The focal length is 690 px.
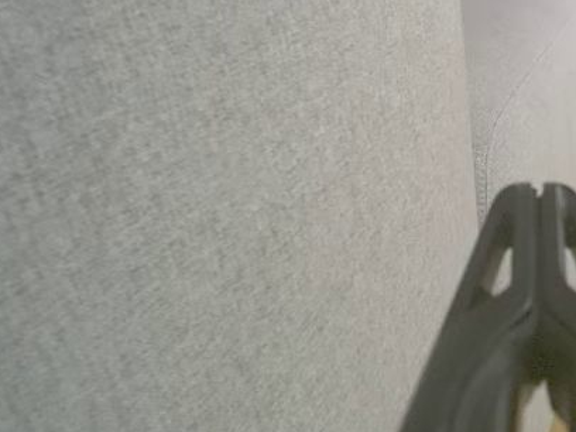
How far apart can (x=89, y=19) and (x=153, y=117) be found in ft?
0.08

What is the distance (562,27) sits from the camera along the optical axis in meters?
0.95

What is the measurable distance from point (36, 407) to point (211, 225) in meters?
0.05

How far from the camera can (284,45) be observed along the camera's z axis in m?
0.20

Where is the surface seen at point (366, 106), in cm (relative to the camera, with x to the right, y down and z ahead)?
(2.7, -3.8, 24.7)

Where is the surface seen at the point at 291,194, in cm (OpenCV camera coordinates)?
(0.2, -0.6, 21.0)

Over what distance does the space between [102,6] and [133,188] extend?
0.04 meters

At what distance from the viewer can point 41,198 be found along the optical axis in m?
0.14

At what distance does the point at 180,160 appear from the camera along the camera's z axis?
6.76 inches

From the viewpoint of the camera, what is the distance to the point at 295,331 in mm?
216

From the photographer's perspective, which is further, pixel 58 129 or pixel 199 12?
pixel 199 12

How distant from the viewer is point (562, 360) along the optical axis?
70 millimetres

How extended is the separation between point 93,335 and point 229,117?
5.9cm

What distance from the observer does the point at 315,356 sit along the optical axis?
22.7 cm

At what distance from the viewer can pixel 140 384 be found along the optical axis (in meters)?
0.17

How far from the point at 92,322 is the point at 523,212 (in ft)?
0.32

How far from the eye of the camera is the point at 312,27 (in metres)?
0.21

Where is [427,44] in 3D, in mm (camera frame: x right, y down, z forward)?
(59, -76, 302)
